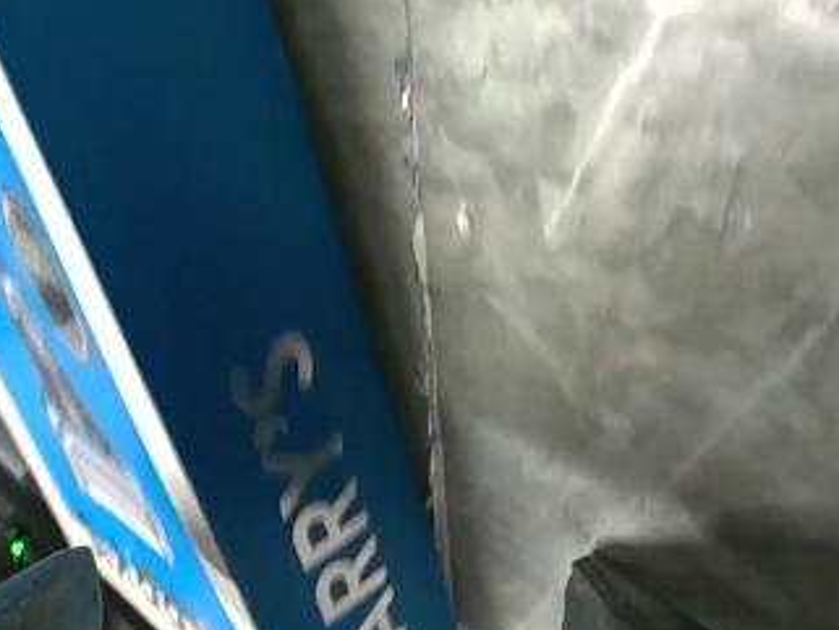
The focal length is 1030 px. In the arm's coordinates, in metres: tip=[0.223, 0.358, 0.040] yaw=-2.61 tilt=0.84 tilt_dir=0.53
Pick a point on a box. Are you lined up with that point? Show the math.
Box: pixel (32, 9)
Spot straight below the gripper: (463, 473)
Error right in the image ≈ -0.042 m
Error up in the image ≈ 0.071 m
Image right, in the arm's axes = (cos(yaw), sin(yaw)) = (cos(-2.61), sin(-2.61)) = (-0.862, -0.507)
Image up, in the arm's axes = (-sin(yaw), cos(yaw)) = (0.507, -0.862)
Move = error right × image right + error up × image up = -0.042 × (-0.862, -0.507) + 0.071 × (0.507, -0.862) = (0.072, -0.040) m
Target = tip + move = (0.223, 0.358) + (0.072, -0.040) = (0.295, 0.318) m
Length of the move = √(0.072² + (-0.040)²) = 0.082 m
Lined up (within 0.02 m)? 0.082 ≥ 0.02, so no
